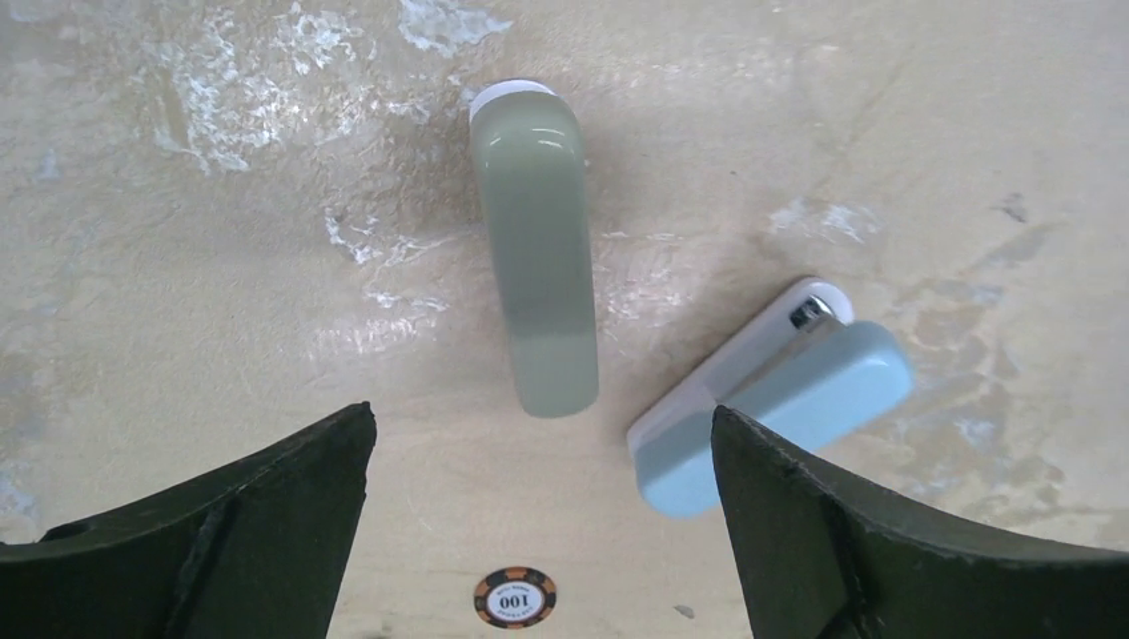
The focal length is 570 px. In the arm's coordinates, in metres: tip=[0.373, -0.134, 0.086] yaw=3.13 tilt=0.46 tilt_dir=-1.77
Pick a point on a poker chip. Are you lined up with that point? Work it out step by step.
Poker chip: at (515, 593)
Where the gripper would land: (537, 363)
Error right in the picture ~ -0.011 m
Error up in the picture ~ -0.146 m
Picture right, in the arm's axes = (cos(yaw), sin(yaw)) = (cos(3.13), sin(3.13)) = (-1.000, 0.012)
Picture up, in the arm's axes = (-sin(yaw), cos(yaw)) = (-0.012, -1.000)
Move = error right * picture right + error up * picture up = -0.011 * (-1.000, 0.012) + (-0.146) * (-0.012, -1.000) = (0.013, 0.146) m
New position = tip + move = (0.373, -0.134) + (0.013, 0.146) = (0.386, 0.012) m
Distance to move = sqrt(0.013**2 + 0.146**2) = 0.147 m
Lined up (within 0.02 m)? 0.147 >= 0.02, so no
